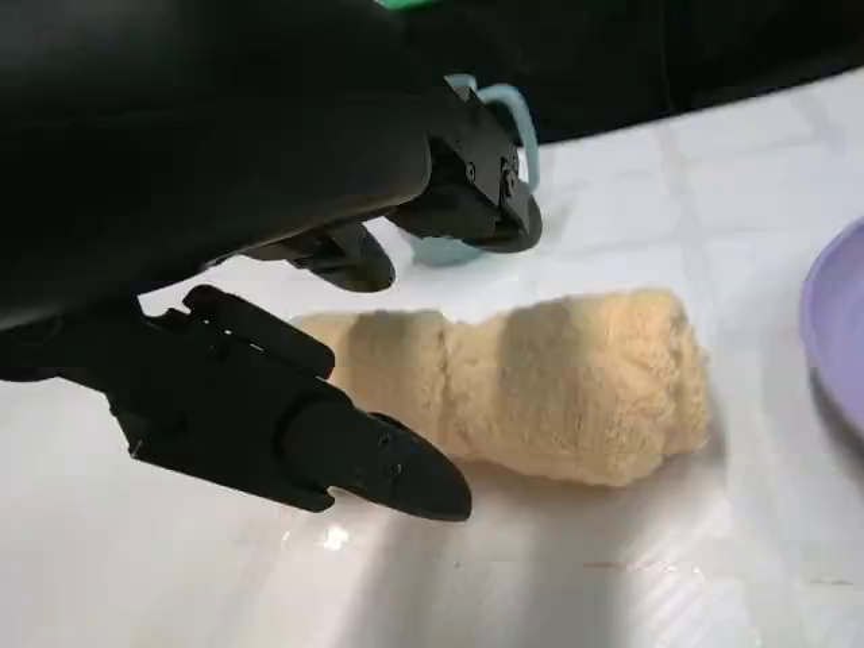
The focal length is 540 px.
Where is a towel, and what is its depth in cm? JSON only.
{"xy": [583, 390], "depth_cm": 15.7}
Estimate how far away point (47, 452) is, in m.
0.355
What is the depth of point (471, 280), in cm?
33.5
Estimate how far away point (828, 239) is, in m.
0.249
